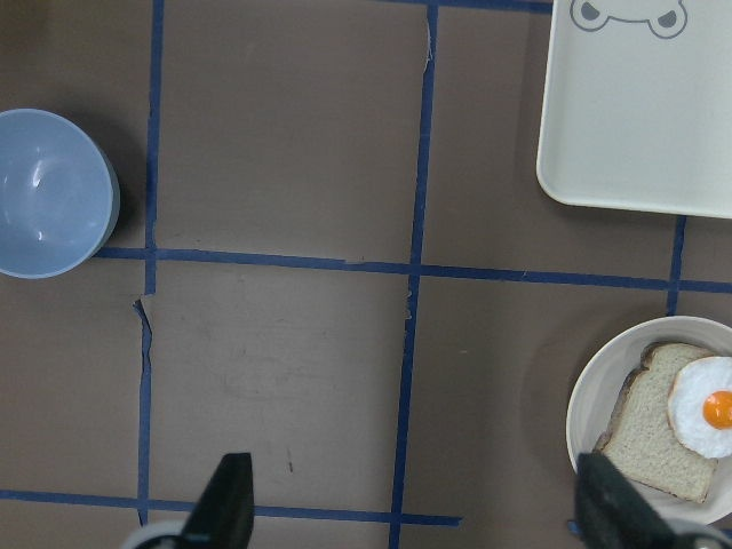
Question: Distance between end-effector fingertips and the bread? Answer in centimetres.
Answer: 40.6

